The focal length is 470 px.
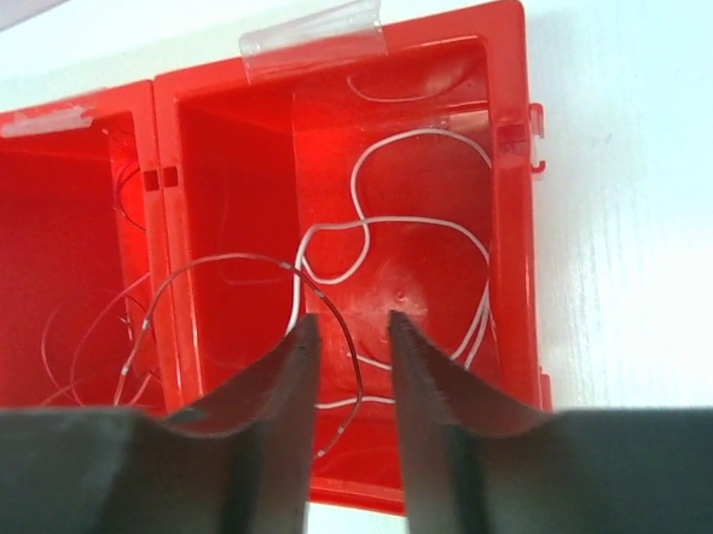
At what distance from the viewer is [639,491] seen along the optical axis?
0.098ft

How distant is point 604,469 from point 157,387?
28.1 centimetres

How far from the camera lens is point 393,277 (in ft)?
0.692

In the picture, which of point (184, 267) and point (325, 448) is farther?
point (325, 448)

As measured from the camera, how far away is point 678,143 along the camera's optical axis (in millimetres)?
170

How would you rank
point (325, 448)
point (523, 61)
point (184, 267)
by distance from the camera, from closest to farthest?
1. point (523, 61)
2. point (184, 267)
3. point (325, 448)

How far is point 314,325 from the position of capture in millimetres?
131

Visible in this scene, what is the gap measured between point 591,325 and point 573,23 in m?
0.118

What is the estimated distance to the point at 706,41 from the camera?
16.3cm

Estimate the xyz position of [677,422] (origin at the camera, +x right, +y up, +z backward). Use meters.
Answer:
(0.023, -0.011, -0.033)

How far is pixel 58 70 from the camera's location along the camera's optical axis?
0.280 metres

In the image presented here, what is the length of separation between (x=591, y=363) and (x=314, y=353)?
0.129 meters

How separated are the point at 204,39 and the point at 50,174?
0.105m

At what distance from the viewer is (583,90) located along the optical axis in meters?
0.179

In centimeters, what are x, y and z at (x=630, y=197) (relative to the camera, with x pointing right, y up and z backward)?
(10.4, 2.6, -17.8)

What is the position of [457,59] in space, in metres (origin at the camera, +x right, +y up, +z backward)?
(0.028, 0.057, -0.128)

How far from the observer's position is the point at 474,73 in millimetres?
145

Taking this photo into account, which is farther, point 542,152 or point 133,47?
point 133,47

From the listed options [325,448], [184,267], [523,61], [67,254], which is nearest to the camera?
[523,61]

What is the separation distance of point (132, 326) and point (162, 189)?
14.6 cm

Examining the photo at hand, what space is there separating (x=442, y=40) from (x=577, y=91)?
8.6 cm

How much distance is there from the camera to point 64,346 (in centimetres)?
24.5

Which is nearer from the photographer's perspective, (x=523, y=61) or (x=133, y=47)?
(x=523, y=61)
